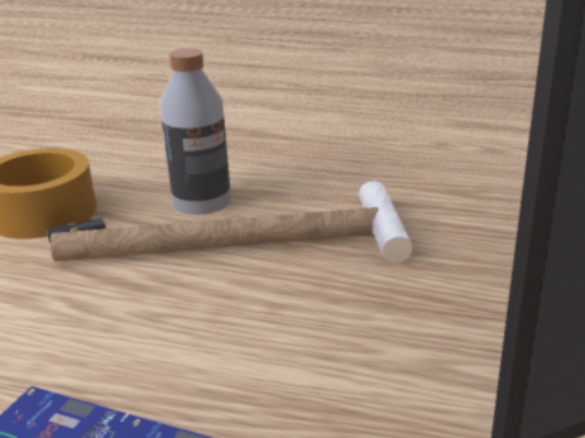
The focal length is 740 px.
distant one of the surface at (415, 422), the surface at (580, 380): the surface at (415, 422)
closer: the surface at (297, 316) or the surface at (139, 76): the surface at (297, 316)
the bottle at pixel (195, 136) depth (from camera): 68.8 cm
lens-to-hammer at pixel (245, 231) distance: 65.6 cm
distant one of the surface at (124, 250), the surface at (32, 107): the surface at (32, 107)
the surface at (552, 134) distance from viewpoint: 25.1 cm
